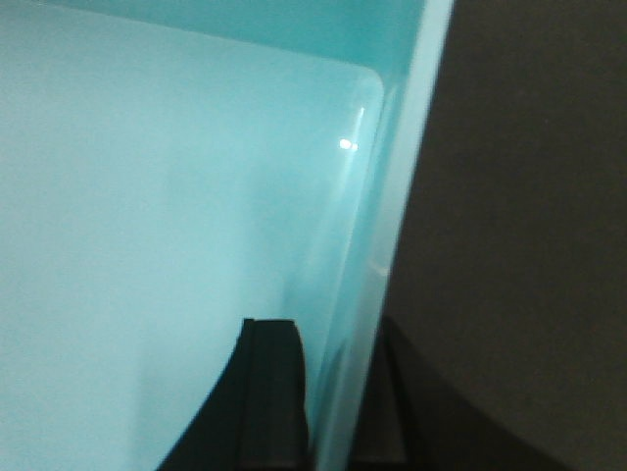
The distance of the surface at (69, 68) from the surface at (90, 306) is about 3.4in.
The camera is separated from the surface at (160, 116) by 6.9in.
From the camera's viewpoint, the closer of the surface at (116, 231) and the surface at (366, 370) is the surface at (366, 370).
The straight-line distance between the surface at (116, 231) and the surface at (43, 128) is 1.8in.
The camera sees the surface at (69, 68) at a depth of 7.0in.
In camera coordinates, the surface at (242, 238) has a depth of 6.9in.
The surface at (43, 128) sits 7.0in from the camera.
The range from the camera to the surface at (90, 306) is 6.8in.
